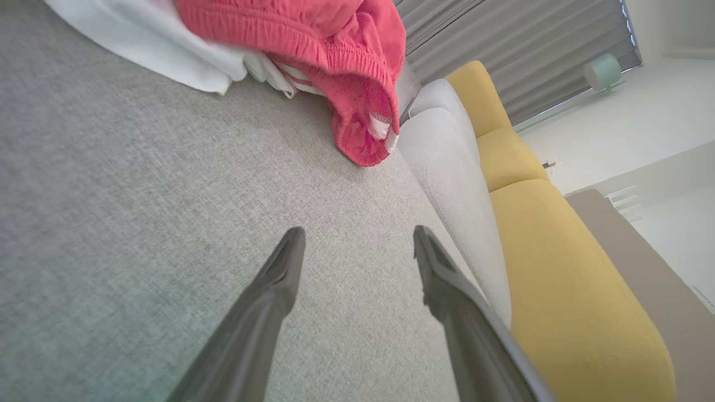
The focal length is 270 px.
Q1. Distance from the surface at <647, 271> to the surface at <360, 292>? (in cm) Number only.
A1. 144

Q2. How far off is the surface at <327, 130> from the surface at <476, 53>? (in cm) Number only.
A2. 359

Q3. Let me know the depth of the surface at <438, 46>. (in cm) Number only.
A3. 311

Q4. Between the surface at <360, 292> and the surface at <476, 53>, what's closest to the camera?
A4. surface at <360, 292>

